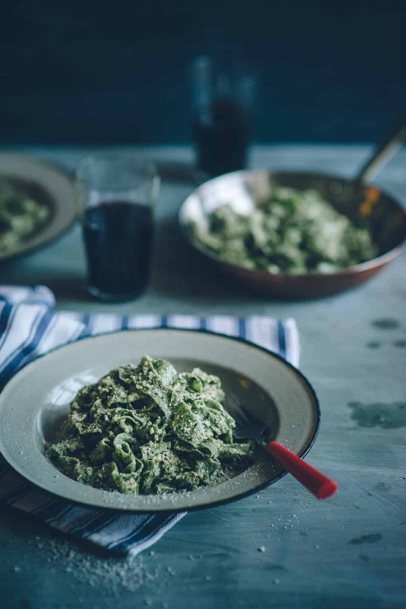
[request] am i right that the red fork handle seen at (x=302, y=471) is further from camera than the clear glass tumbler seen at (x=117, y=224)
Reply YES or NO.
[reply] NO.
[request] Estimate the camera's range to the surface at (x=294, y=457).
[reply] 65.1 centimetres.
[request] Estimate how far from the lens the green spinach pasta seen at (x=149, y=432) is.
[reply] 67.6 centimetres.
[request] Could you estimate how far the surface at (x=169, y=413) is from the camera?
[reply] 68.6 centimetres.
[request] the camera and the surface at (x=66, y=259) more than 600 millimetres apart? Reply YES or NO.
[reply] YES.
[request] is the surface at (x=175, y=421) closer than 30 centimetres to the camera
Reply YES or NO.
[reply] NO.
